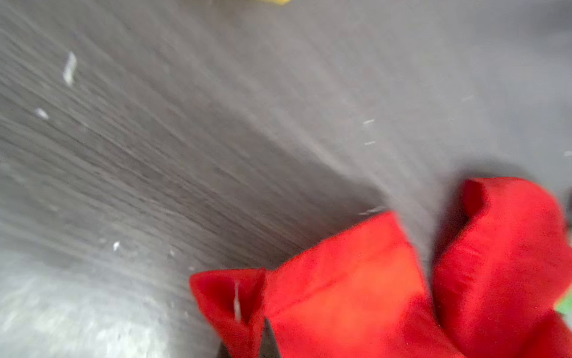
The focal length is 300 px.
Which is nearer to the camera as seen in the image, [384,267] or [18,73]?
[18,73]

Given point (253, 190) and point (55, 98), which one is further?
point (253, 190)

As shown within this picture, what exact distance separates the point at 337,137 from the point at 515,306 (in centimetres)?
22.5

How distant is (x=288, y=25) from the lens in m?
0.148

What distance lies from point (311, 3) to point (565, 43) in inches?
13.48

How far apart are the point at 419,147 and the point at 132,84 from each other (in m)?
0.197

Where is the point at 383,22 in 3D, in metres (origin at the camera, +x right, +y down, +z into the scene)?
(0.057, -0.088, 0.187)

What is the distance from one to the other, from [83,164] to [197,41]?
66 mm

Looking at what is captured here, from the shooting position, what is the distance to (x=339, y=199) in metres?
0.191

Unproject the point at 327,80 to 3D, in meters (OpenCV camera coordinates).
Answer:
(0.022, -0.051, 0.170)

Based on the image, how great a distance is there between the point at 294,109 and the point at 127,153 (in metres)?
0.086

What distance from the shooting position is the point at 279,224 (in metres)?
0.167

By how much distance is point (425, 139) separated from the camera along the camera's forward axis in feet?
0.768

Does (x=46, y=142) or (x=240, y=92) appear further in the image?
(x=240, y=92)

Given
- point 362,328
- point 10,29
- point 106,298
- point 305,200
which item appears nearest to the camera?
point 10,29

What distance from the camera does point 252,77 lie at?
14.1 cm

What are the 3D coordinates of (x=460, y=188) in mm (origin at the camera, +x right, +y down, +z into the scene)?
(143, 7, 276)

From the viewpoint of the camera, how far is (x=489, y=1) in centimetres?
25.2

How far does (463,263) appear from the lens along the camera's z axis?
0.265 metres

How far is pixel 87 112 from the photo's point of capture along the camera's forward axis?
0.102 m

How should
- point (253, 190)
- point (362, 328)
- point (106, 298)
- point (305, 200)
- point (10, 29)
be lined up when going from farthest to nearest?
point (362, 328)
point (305, 200)
point (253, 190)
point (106, 298)
point (10, 29)

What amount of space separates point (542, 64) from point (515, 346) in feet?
0.806

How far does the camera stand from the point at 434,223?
0.260m
